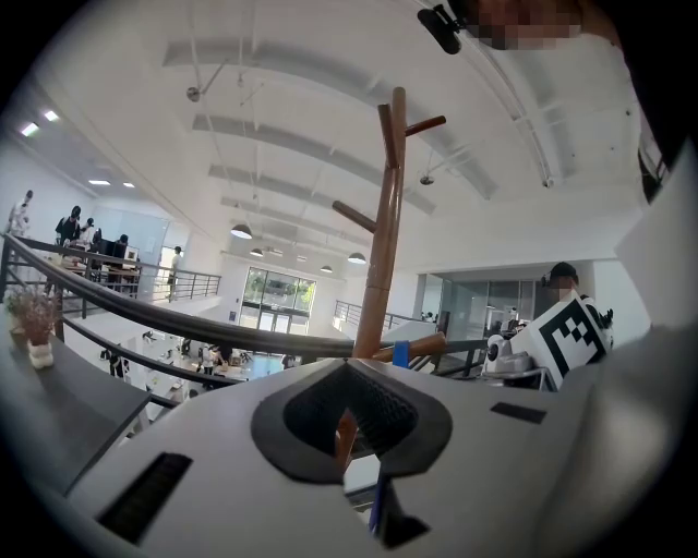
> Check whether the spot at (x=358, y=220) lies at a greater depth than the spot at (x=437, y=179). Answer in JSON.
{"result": false}
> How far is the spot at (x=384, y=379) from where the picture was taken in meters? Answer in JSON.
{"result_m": 0.08}
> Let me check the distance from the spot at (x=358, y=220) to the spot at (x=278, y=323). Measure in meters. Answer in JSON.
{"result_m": 6.58}
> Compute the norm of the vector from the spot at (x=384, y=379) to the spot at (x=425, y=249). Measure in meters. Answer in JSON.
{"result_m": 4.78}
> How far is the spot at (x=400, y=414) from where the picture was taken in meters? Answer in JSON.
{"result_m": 0.06}
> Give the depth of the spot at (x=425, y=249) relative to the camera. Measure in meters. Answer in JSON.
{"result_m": 4.26}
